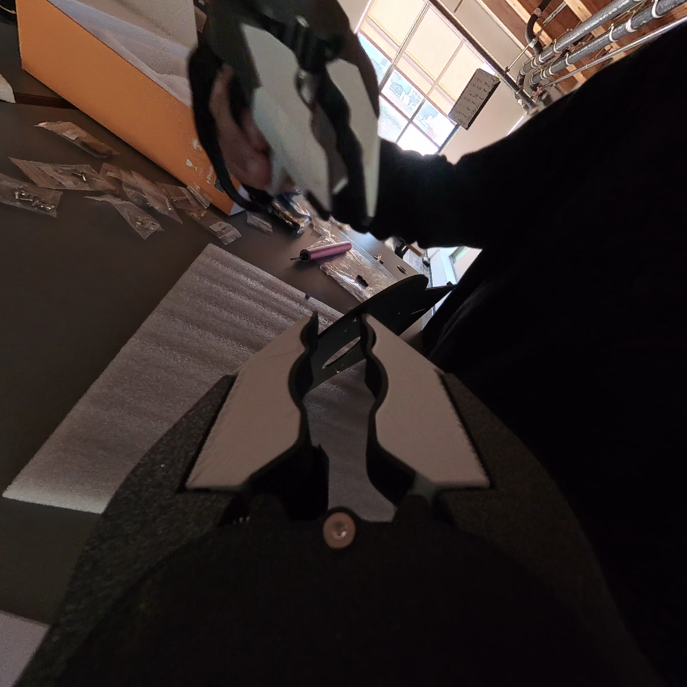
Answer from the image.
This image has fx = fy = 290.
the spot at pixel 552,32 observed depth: 362.7 cm
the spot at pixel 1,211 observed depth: 22.3 cm
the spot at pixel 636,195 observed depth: 21.5 cm
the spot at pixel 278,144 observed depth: 13.8 cm
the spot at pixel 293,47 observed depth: 16.2 cm
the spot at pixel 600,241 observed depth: 22.8 cm
